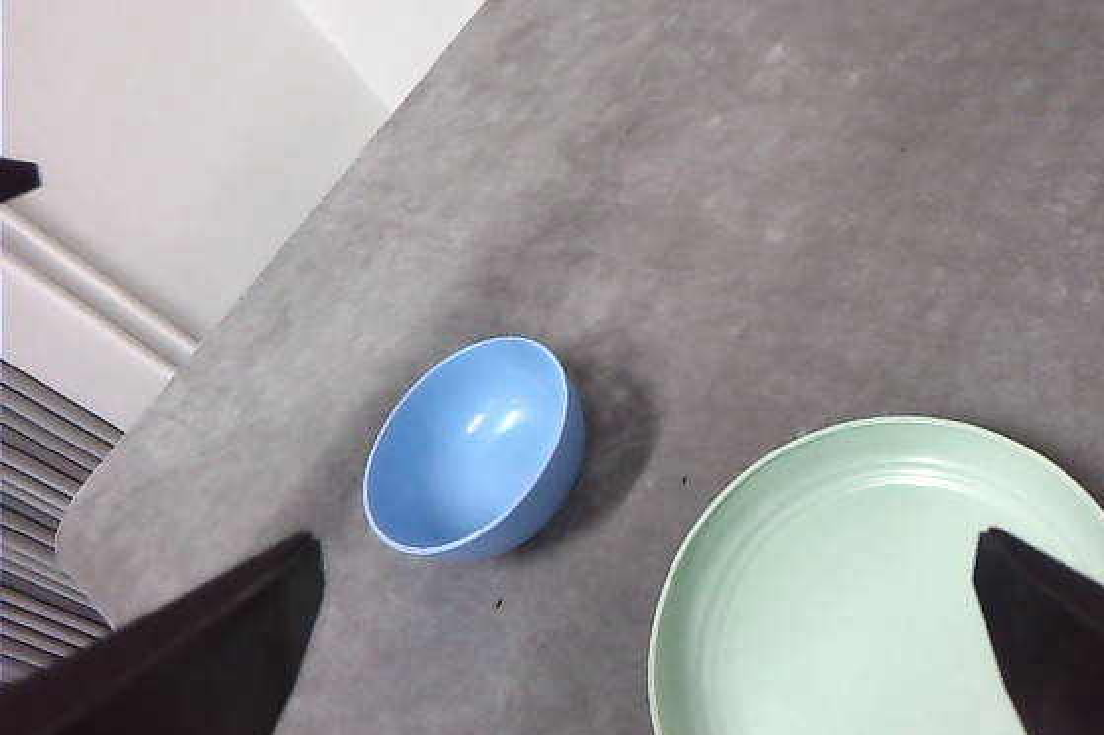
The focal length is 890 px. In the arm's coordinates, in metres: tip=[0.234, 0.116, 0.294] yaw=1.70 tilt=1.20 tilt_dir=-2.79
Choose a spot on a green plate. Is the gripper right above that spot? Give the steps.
Green plate: at (826, 678)
Spot straight below the gripper: below the picture
Error right in the picture: about -0.058 m
Error up in the picture: about 0.094 m
Picture right, in the arm's axes = (cos(yaw), sin(yaw)) = (cos(1.70), sin(1.70)) = (-0.129, 0.992)
Picture up, in the arm's axes = (-sin(yaw), cos(yaw)) = (-0.992, -0.129)
Move = error right * picture right + error up * picture up = -0.058 * (-0.129, 0.992) + 0.094 * (-0.992, -0.129) = (-0.086, -0.070) m
Goal = tip + move = (0.234, 0.116) + (-0.086, -0.070) = (0.148, 0.046) m
Distance to move = sqrt((-0.086)^2 + (-0.070)^2) = 0.111 m
Lined up (within 0.02 m)? 0.111 >= 0.02, so no
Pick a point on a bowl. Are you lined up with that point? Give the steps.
Bowl: at (476, 455)
Spot straight below the gripper: below the picture
Error right in the picture: about -0.248 m
Error up in the picture: about 0.261 m
Picture right, in the arm's axes = (cos(yaw), sin(yaw)) = (cos(1.70), sin(1.70)) = (-0.129, 0.992)
Picture up, in the arm's axes = (-sin(yaw), cos(yaw)) = (-0.992, -0.129)
Move = error right * picture right + error up * picture up = -0.248 * (-0.129, 0.992) + 0.261 * (-0.992, -0.129) = (-0.227, -0.280) m
Goal = tip + move = (0.234, 0.116) + (-0.227, -0.280) = (0.007, -0.164) m
Distance to move = sqrt((-0.227)^2 + (-0.280)^2) = 0.360 m
Lined up (within 0.02 m)? 0.360 >= 0.02, so no
